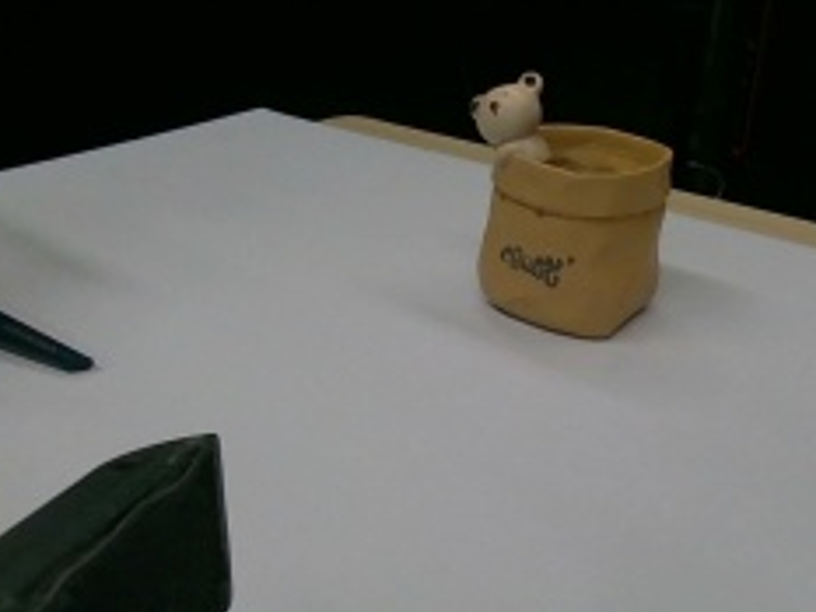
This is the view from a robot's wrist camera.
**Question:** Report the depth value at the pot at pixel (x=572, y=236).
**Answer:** about 32.0 cm

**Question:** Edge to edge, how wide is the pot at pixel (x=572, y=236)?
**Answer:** about 7.5 cm

